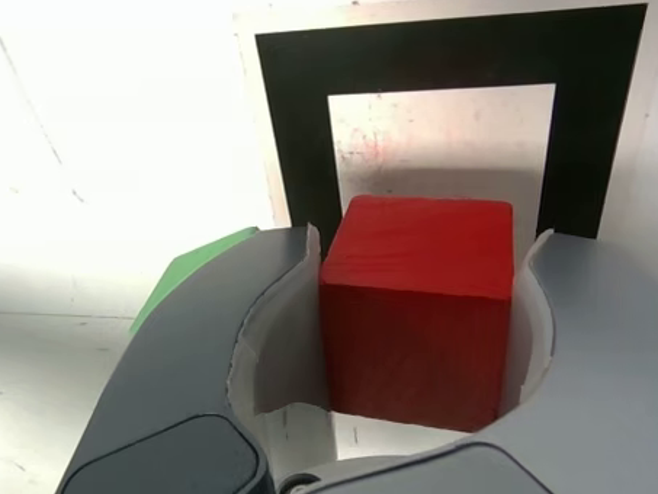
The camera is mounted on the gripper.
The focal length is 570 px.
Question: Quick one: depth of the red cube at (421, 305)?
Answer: 0.114 m

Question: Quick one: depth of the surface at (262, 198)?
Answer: 0.190 m

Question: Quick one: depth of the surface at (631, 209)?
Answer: 0.170 m

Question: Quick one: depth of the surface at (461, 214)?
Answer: 0.138 m

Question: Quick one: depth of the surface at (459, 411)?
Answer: 0.122 m

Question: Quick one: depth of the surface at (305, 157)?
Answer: 0.178 m

